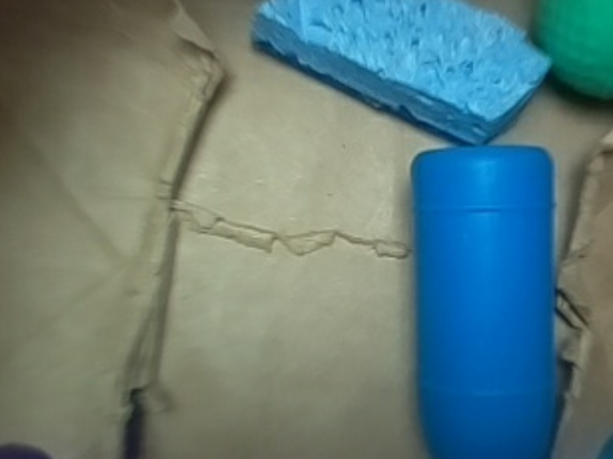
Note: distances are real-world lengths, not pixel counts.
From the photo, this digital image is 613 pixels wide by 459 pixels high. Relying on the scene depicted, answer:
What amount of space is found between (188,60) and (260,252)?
0.175ft

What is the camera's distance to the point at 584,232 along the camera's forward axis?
169 millimetres

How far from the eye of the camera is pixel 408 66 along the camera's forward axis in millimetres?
160

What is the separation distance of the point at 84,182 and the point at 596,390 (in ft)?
0.48

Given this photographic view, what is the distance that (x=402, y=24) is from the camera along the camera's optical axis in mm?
161

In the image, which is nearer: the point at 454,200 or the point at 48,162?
the point at 454,200

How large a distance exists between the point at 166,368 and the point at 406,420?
6.5 centimetres

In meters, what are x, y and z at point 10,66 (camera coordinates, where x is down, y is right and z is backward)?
(-0.044, -0.079, -0.176)

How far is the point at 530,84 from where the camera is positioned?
0.523 feet

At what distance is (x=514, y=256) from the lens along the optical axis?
14.4 centimetres

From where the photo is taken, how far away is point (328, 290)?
0.570 feet

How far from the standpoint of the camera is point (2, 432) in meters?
0.17

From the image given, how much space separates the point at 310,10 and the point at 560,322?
102 mm

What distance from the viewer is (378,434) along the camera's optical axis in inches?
6.74

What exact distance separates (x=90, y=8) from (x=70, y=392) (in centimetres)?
10.1

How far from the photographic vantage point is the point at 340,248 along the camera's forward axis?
17.5cm

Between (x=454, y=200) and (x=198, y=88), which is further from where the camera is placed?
(x=198, y=88)

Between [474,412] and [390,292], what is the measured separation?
41 mm

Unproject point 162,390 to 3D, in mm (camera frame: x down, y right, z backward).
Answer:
(42, -38, -171)

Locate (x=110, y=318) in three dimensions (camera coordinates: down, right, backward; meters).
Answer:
(0.023, -0.051, -0.171)
